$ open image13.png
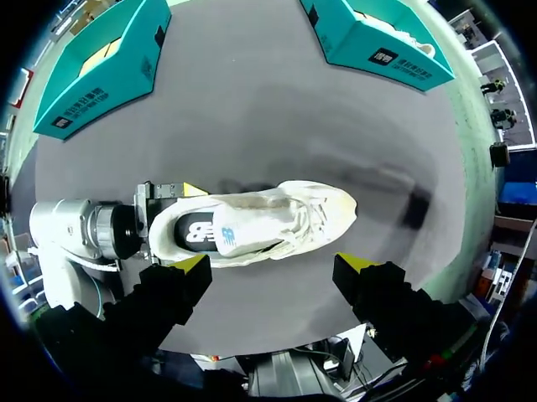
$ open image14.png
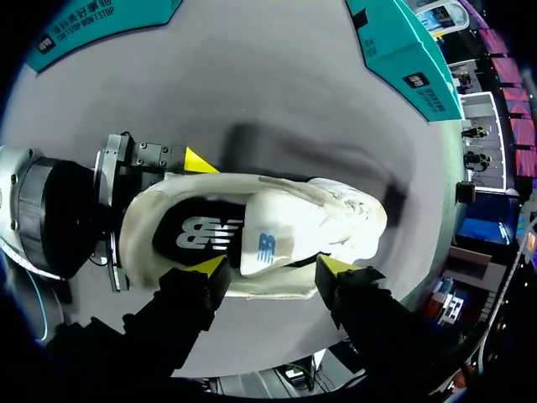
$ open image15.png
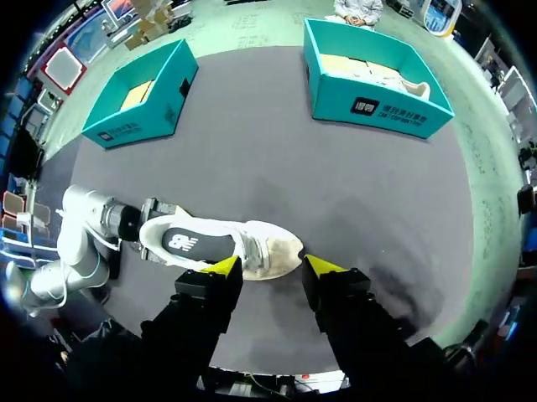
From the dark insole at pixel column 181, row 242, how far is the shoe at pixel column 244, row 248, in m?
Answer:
roughly 0.138 m
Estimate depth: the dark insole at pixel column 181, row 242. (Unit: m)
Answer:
0.300 m or so.
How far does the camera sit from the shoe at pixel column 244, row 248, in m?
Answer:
Close to 0.256 m.
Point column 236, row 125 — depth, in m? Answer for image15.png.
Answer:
Somewhere near 0.396 m.
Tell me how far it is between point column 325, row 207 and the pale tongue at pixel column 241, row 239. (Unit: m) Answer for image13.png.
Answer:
I'd say 0.112 m.
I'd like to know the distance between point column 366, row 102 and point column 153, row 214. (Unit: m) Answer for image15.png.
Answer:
About 0.495 m.
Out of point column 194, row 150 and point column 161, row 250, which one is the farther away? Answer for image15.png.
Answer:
Point column 194, row 150, I'd say.
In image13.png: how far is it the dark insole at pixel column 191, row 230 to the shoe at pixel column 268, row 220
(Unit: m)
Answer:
About 0.114 m.
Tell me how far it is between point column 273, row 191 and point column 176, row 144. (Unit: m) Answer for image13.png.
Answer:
Roughly 0.187 m.
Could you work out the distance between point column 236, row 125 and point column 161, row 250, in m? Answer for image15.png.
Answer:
Straight line: 0.316 m.
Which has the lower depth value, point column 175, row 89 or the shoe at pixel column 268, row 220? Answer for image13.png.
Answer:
The shoe at pixel column 268, row 220 is nearer the lens.
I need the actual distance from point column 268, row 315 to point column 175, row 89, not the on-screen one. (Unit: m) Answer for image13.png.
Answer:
Around 0.475 m.
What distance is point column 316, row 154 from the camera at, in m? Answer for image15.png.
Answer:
It's roughly 0.368 m from the lens.
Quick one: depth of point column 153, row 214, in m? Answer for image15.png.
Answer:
Somewhere near 0.304 m.
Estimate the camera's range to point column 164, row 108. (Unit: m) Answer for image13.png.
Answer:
About 0.256 m from the camera.
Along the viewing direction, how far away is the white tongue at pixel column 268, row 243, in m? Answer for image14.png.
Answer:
About 0.123 m.
